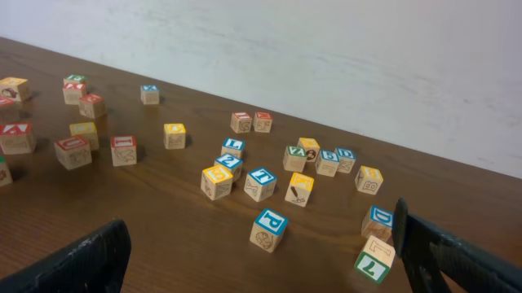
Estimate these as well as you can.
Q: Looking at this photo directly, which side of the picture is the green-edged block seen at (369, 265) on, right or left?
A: right
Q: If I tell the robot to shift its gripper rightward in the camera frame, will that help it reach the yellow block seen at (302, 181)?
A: yes
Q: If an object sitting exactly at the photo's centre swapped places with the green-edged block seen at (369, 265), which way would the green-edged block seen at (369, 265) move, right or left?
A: left
